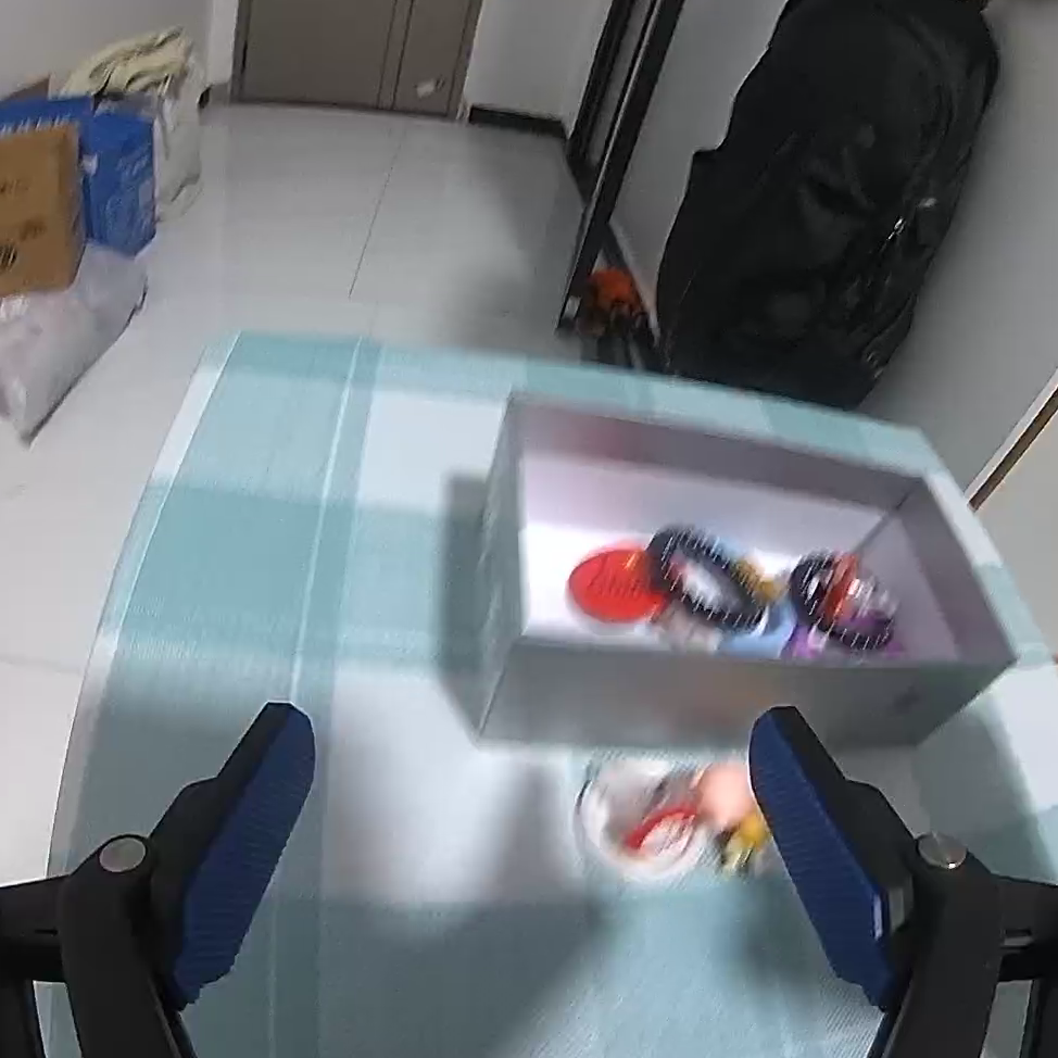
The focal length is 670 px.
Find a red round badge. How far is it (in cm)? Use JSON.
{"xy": [612, 583], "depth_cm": 24.2}
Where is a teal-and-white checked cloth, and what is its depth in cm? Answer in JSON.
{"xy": [454, 1020], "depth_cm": 14.2}
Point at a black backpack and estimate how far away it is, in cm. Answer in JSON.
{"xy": [810, 225], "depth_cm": 43.8}
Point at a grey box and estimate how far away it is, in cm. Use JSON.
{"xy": [575, 480], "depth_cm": 24.7}
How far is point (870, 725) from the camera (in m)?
0.210
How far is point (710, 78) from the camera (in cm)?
89.0
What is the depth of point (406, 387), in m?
0.307
